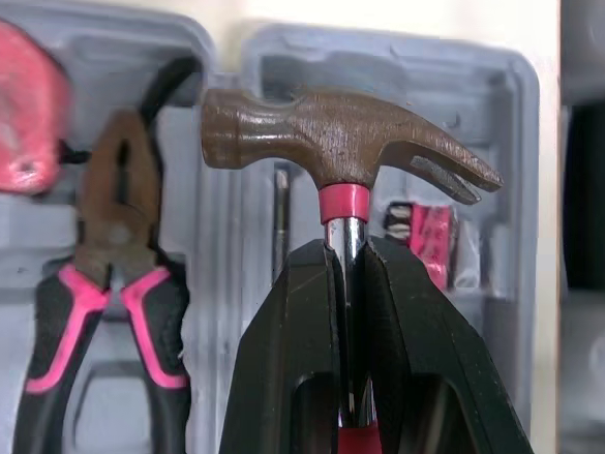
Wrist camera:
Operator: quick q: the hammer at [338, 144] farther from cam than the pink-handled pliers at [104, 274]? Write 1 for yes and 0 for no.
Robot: 0
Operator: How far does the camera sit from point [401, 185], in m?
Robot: 0.160 m or so.
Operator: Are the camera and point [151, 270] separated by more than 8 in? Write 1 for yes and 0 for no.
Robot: 0
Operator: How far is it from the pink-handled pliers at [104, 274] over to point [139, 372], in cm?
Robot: Close to 3.8 cm.
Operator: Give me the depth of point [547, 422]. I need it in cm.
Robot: 18.9 cm from the camera.
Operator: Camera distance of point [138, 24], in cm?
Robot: Somewhere near 14.3 cm.
